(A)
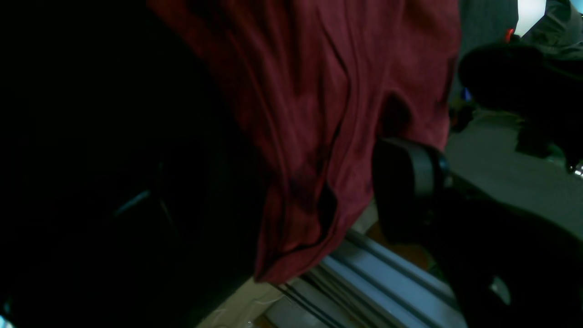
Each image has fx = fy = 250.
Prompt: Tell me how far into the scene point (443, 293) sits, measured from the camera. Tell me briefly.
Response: Close to 23.0 centimetres.

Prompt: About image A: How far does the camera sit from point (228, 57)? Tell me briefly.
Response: Around 8.9 centimetres.

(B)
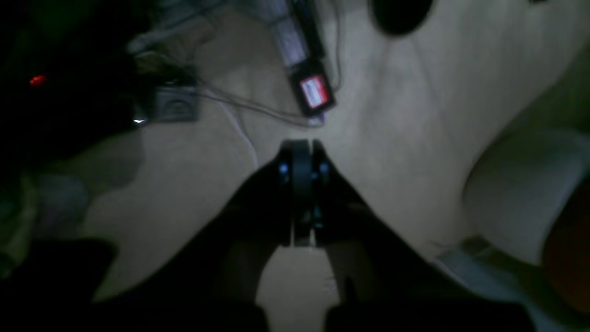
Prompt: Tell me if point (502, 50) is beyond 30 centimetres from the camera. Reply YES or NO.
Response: YES

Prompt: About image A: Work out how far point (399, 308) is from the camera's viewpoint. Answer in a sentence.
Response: The depth is 22.8 centimetres.

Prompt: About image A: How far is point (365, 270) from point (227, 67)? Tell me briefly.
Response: 23.8 centimetres or so.

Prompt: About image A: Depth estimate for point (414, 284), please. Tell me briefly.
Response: Approximately 23.9 centimetres.

